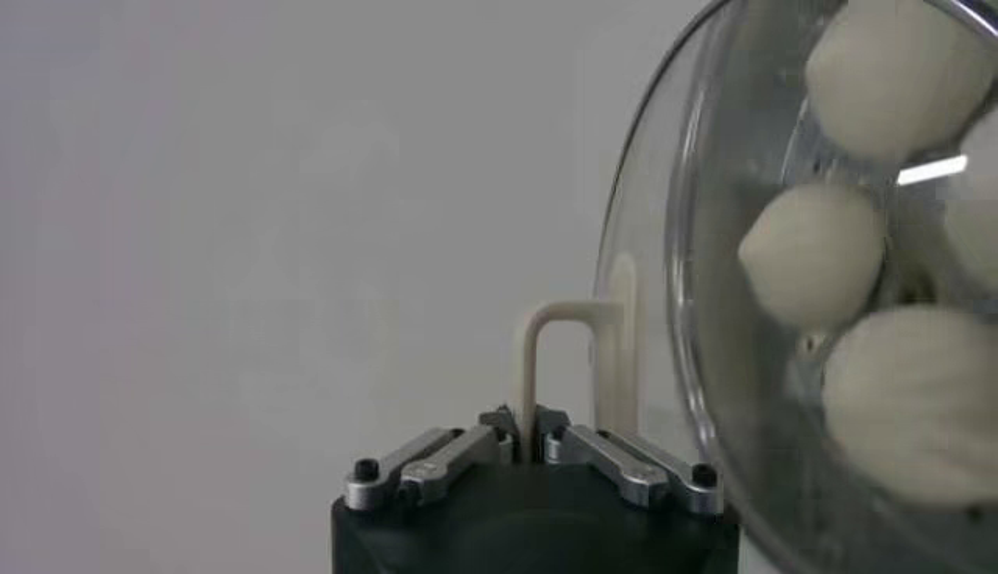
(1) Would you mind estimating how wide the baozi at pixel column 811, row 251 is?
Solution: 6.0 cm
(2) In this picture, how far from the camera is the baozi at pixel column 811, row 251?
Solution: 24.3 cm
